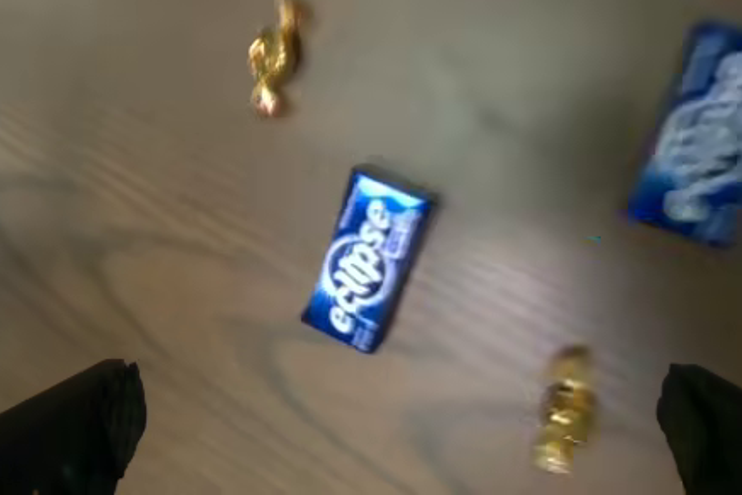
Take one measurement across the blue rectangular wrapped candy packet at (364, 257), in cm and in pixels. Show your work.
Real size ~ 4.4 cm
Opposite edges: (331, 245), (409, 274)
Size in pixels = sqrt((409 - 331)**2 + (274 - 245)**2) = 83 px
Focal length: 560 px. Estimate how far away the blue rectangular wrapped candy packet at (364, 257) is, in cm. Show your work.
Depth = focal length * real size / size in pixels = 560 * 4.4 / 83 = 29.7 cm
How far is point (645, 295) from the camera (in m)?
0.27
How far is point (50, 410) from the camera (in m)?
0.07
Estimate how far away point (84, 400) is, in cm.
8.0
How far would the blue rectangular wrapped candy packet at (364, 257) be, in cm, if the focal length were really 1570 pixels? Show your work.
Depth = focal length * real size / size in pixels = 1570 * 4.4 / 83 = 83.2 cm
